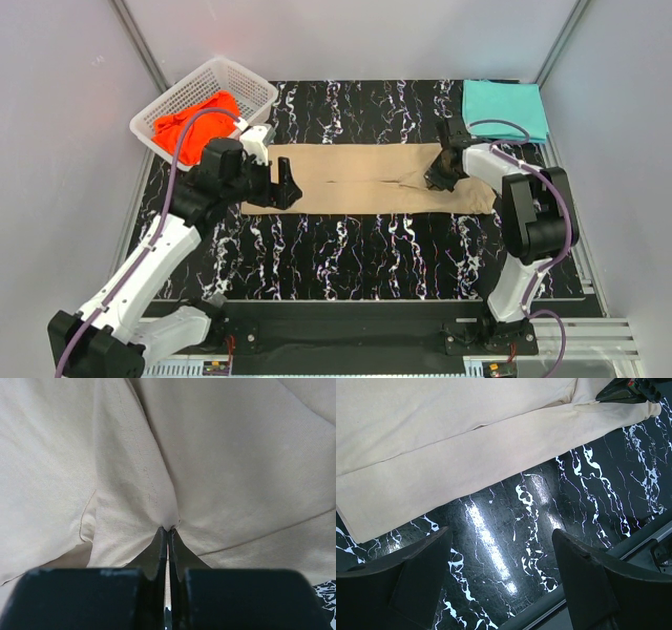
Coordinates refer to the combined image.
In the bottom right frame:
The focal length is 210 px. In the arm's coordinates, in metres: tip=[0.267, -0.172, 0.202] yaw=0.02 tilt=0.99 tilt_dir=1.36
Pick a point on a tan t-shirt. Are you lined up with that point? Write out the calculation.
Tan t-shirt: at (467, 441)
Going straight down, the gripper lands at: (464, 526)
Offset right in the picture ≈ -0.001 m
Offset up in the picture ≈ 0.139 m
Picture right, in the arm's axes = (cos(yaw), sin(yaw)) = (cos(0.02), sin(0.02)) = (1.000, 0.020)
Picture up, in the arm's axes = (-sin(yaw), cos(yaw)) = (-0.020, 1.000)
Move = offset right × picture right + offset up × picture up = -0.001 × (1.000, 0.020) + 0.139 × (-0.020, 1.000) = (-0.004, 0.139) m
Goal = tip + move = (0.267, -0.172) + (-0.004, 0.139) = (0.263, -0.033) m
Distance to move = √((-0.004)² + 0.139²) = 0.139 m
Lined up (within 0.02 m)? 0.139 ≥ 0.02, so no
